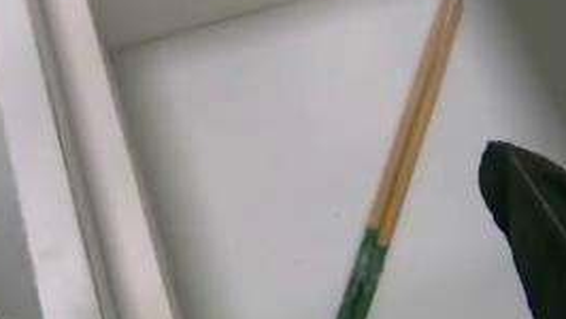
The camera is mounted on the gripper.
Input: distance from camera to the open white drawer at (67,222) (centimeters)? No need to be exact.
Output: 20
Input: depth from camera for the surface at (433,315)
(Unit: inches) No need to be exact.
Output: 15
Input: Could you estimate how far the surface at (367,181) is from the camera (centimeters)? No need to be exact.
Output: 40
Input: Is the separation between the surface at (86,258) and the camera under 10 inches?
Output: yes
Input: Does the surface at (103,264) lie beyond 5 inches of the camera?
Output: yes
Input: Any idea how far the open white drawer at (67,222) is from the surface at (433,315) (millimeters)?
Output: 232
